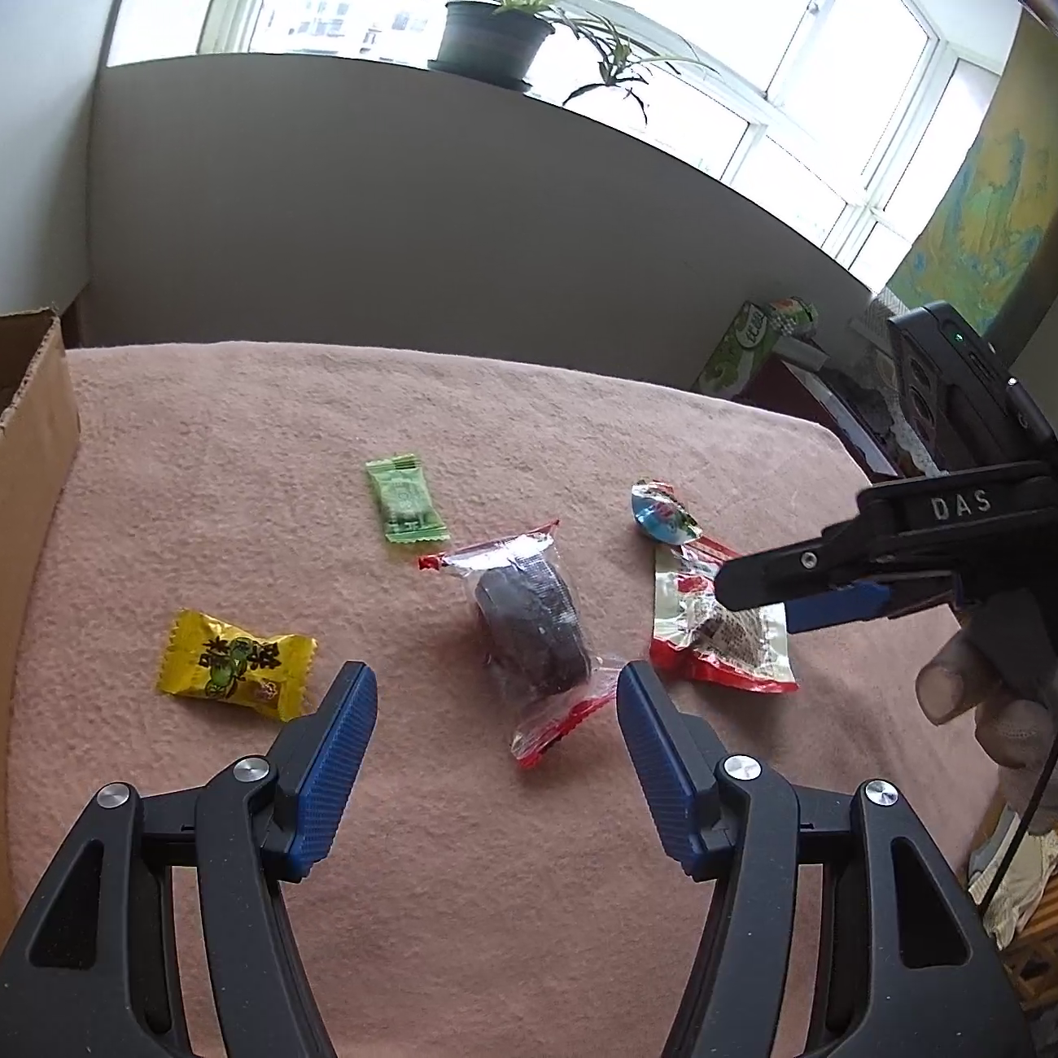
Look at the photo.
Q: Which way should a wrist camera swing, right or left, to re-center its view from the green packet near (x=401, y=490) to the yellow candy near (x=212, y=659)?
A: left
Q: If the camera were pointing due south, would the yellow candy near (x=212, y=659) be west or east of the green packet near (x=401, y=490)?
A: east
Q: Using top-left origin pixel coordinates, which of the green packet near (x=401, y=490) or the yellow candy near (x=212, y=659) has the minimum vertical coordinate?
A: the green packet
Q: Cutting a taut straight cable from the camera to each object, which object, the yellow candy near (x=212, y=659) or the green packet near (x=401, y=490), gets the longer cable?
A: the green packet
